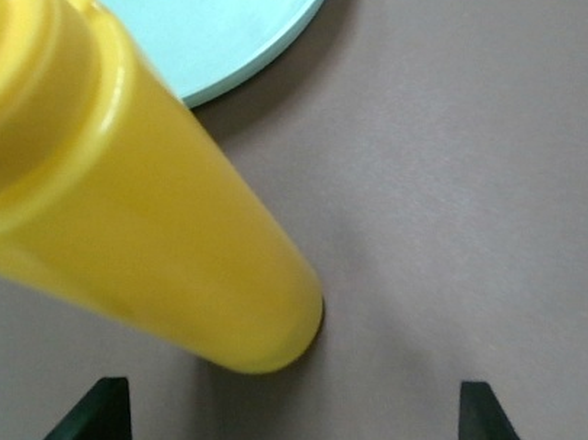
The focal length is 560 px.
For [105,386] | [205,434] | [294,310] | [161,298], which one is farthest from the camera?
[205,434]

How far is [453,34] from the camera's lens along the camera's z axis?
23.7 centimetres

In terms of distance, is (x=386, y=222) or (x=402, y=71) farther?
(x=402, y=71)

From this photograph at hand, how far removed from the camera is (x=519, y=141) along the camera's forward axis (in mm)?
209

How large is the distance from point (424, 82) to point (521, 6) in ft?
0.187

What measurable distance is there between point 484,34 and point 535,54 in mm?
24

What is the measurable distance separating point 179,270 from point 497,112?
0.155 meters

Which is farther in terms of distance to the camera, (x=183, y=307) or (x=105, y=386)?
(x=105, y=386)

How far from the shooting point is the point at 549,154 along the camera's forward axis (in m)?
0.204

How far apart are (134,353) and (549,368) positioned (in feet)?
0.481

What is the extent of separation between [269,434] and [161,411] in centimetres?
4.1

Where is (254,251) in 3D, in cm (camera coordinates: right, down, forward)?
(-0.9, 0.8, 13.7)

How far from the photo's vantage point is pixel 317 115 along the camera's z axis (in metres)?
0.237

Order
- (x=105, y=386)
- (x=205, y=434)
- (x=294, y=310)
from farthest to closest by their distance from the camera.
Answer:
(x=205, y=434) > (x=294, y=310) > (x=105, y=386)

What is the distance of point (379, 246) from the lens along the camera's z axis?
20.7cm

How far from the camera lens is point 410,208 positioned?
0.210 meters

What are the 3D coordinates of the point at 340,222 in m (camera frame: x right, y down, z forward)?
(0.018, 0.001, 0.215)

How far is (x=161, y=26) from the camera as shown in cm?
27.5

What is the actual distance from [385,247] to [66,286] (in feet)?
0.424

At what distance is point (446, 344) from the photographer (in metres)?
0.188

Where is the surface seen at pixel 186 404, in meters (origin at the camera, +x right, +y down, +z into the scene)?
(-0.037, 0.064, 0.204)

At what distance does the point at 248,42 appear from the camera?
25.5 centimetres

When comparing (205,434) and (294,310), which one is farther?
(205,434)
